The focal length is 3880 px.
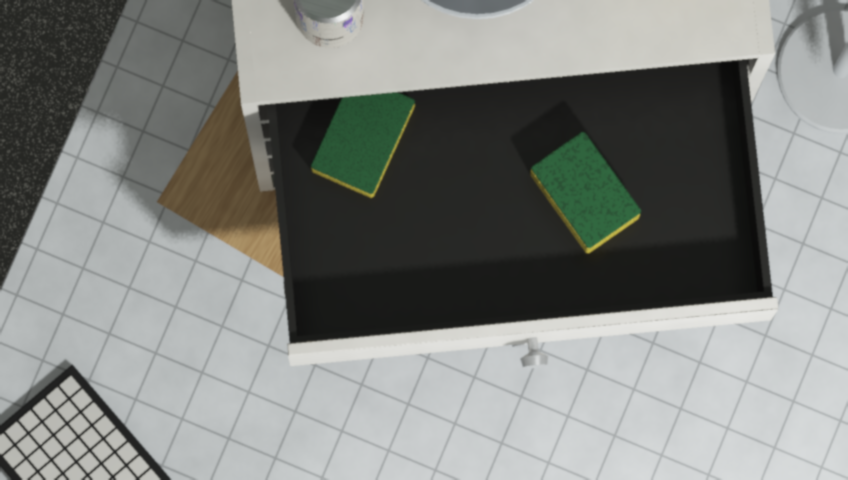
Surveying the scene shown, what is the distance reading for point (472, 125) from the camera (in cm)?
381.9

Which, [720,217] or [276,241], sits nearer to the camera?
[720,217]

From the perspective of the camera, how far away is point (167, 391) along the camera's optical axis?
4.19 metres

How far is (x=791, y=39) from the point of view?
4.24 metres

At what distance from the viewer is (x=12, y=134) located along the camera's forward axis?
193.01 inches

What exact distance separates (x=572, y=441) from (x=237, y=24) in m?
0.70

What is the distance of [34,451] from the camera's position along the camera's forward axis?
4165 mm

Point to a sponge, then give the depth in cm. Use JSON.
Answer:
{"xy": [585, 192], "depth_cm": 377.3}

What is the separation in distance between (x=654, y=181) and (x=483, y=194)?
16.8cm

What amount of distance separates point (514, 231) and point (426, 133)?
0.13m

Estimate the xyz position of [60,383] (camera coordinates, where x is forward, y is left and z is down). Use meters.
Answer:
(4.176, 0.391, 0.154)

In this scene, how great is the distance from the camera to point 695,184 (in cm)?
381.1

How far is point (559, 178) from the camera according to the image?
3.77m

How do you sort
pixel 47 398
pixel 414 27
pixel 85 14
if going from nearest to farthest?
pixel 414 27
pixel 47 398
pixel 85 14

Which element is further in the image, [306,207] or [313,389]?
[313,389]

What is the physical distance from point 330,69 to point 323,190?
5.50 inches

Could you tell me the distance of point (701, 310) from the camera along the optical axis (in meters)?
3.71

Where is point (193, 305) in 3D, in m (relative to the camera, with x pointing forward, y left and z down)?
(4.204, 0.250, 0.071)
